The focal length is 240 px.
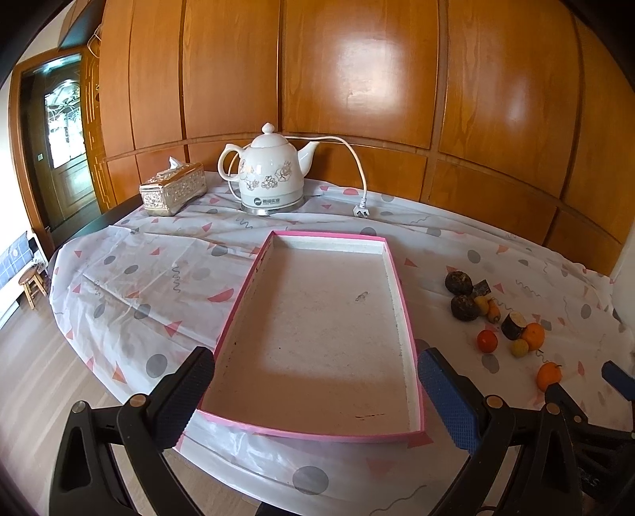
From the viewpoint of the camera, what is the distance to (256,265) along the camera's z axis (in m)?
0.332

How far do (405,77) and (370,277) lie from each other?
0.462m

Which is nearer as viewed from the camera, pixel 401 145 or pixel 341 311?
pixel 341 311

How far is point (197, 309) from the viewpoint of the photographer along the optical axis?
0.295m

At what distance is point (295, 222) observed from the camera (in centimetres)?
47.8

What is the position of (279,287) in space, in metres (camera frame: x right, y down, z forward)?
(-0.049, 0.016, 0.328)

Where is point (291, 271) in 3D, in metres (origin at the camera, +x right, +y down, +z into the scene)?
(-0.035, -0.007, 0.357)

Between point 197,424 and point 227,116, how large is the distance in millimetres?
750

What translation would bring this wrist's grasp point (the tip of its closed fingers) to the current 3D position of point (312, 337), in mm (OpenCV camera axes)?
(-3, 33, 135)

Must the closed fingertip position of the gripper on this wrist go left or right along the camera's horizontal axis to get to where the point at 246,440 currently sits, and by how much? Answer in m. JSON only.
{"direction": "left", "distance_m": 0.062}

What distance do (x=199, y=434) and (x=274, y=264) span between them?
25.8 centimetres

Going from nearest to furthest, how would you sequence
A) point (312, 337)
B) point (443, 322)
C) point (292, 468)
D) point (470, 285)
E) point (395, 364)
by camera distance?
point (292, 468)
point (395, 364)
point (312, 337)
point (443, 322)
point (470, 285)

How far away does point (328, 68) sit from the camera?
422 millimetres

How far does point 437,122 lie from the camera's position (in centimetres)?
42.3

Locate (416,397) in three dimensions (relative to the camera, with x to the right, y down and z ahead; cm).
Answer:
(9.0, 10.8, 18.5)

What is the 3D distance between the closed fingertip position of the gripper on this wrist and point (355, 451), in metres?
0.127

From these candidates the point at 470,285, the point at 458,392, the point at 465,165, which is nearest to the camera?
the point at 458,392

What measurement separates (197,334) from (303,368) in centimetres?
13.6

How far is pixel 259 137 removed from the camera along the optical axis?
0.467 meters

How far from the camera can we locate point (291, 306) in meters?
0.302

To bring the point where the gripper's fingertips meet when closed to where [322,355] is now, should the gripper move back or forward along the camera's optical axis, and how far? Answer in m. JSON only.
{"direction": "forward", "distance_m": 0.117}

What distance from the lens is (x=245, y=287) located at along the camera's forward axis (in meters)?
0.291

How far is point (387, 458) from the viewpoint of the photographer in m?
0.162

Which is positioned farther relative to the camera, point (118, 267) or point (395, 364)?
point (118, 267)

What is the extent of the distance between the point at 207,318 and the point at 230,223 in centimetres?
26.0

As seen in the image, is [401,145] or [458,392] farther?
[401,145]

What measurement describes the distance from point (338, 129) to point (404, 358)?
1.726 feet
